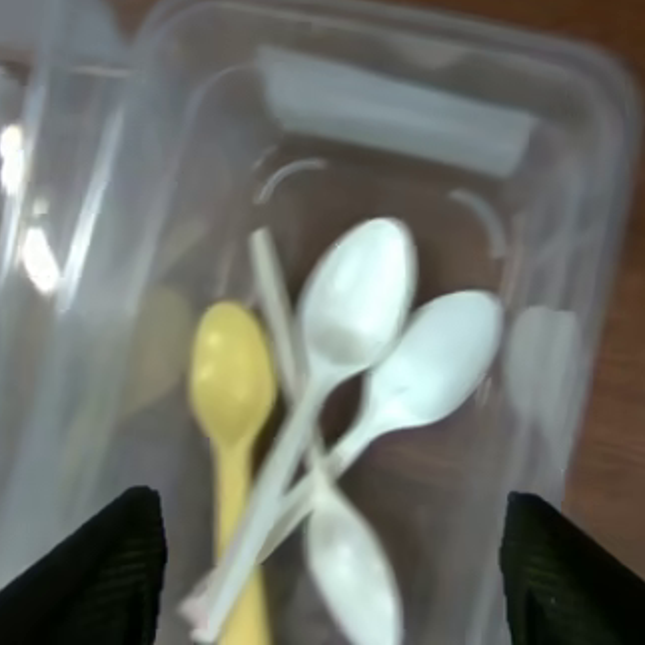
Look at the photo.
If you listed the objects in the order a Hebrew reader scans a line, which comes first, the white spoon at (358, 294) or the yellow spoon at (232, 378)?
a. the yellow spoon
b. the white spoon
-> b
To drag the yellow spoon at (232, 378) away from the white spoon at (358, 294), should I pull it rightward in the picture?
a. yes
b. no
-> b
